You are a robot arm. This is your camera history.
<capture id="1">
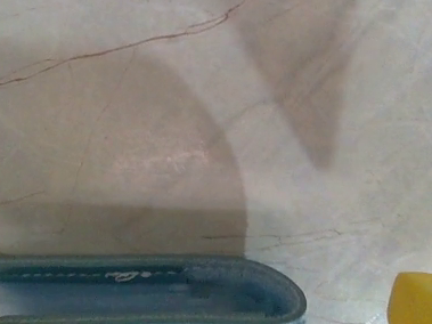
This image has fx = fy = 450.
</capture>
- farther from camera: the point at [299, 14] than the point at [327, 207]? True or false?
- false
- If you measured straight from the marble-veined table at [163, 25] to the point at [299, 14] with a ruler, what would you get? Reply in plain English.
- In the real scene, the marble-veined table at [163, 25] and the point at [299, 14] are separated by 2.4cm, point to point.
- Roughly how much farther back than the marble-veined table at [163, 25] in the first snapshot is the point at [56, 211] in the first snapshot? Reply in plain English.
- Relative to the marble-veined table at [163, 25] in the first snapshot, the point at [56, 211] in the first snapshot is further back by 2.3cm.
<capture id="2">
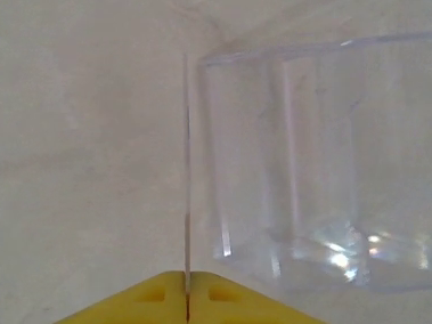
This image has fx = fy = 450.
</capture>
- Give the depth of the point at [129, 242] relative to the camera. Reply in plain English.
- The image puts the point at [129, 242] at a depth of 22.3cm.
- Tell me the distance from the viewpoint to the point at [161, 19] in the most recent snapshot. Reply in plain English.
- Relative to the camera, the point at [161, 19] in the most recent snapshot sits at a depth of 20.9cm.
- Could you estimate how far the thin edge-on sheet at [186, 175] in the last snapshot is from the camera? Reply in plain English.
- Along the camera's viewing axis, the thin edge-on sheet at [186, 175] in the last snapshot is 22.4cm out.
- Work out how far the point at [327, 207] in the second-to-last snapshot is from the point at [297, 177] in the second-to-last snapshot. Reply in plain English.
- The segment joining the point at [327, 207] in the second-to-last snapshot and the point at [297, 177] in the second-to-last snapshot has a length of 1.1cm.
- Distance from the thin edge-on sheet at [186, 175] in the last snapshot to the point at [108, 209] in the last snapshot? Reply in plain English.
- The distance separating the point at [108, 209] in the last snapshot and the thin edge-on sheet at [186, 175] in the last snapshot is roughly 4.1cm.
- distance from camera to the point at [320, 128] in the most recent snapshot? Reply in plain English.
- The distance between the lens and the point at [320, 128] in the most recent snapshot is 23.6cm.
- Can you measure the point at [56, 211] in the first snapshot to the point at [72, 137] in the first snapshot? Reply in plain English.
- Going straight from the point at [56, 211] in the first snapshot to the point at [72, 137] in the first snapshot covers 2.1cm.
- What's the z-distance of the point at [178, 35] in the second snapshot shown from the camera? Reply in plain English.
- The range from the camera to the point at [178, 35] in the second snapshot shown is 21.2cm.
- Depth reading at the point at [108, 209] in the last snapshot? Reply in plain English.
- From where the picture was taken, the point at [108, 209] in the last snapshot is about 21.8cm away.
